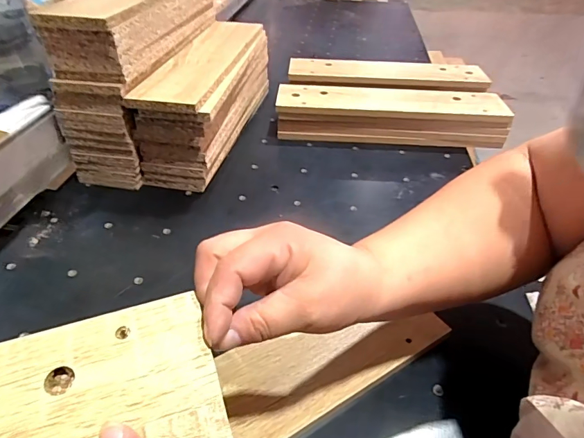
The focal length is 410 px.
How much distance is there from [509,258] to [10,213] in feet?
1.666

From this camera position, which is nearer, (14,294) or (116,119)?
(14,294)

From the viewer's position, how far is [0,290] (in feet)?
1.402

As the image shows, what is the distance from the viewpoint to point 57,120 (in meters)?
0.523

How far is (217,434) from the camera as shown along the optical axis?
0.653 feet

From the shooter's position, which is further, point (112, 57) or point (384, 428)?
point (112, 57)

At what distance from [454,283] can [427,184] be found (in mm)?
330

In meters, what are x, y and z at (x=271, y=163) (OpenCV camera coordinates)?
(-0.031, -0.086, 0.633)

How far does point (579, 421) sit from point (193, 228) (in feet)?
1.369

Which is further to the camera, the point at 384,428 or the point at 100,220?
the point at 100,220

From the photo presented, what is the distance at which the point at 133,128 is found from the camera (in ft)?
1.718

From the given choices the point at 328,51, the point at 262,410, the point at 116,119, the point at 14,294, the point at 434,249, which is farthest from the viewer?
the point at 328,51

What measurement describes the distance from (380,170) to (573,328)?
0.407 m

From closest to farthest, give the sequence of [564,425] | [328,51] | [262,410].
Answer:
[564,425] < [262,410] < [328,51]

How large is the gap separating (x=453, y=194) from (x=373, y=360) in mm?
158

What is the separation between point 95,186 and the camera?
0.576 metres

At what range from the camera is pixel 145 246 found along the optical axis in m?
0.488

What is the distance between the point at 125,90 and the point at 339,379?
40.0 cm

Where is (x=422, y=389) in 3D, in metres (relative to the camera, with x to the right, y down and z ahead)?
(0.111, 0.146, 0.353)

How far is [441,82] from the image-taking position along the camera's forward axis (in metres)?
0.758

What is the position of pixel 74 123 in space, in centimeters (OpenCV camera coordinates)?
(-27.3, -12.0, 51.9)

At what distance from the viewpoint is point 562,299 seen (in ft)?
0.833

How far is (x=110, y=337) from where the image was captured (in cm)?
22.6
